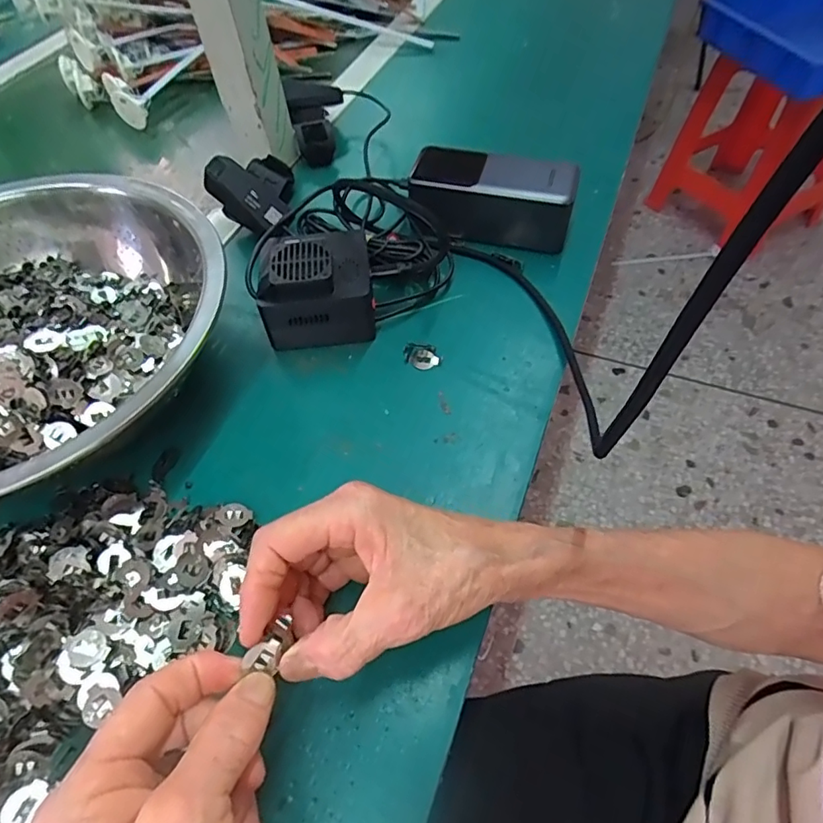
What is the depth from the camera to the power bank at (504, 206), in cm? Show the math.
Edges: (408, 183), (572, 208)
True span across the view ≈ 13.3 cm
Span in the image = sqrt((572 - 408)^2 + (208 - 183)^2) = 166 px
Focal length ≈ 530 px
Depth = focal length * true span / span in the image = 530 * 13.3 / 166 = 42.5 cm
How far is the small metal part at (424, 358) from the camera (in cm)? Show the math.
Edges: (404, 357), (440, 357)
True span across the view ≈ 2.6 cm
Span in the image = 440 - 404 = 36 px
Depth = focal length * true span / span in the image = 530 * 2.6 / 36 = 38.3 cm
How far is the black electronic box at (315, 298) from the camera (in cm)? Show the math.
Edges: (318, 233), (317, 347)
True span across the view ≈ 8.2 cm
Span in the image = sqrt((318 - 317)^2 + (347 - 233)^2) = 114 px
Depth = focal length * true span / span in the image = 530 * 8.2 / 114 = 38.1 cm
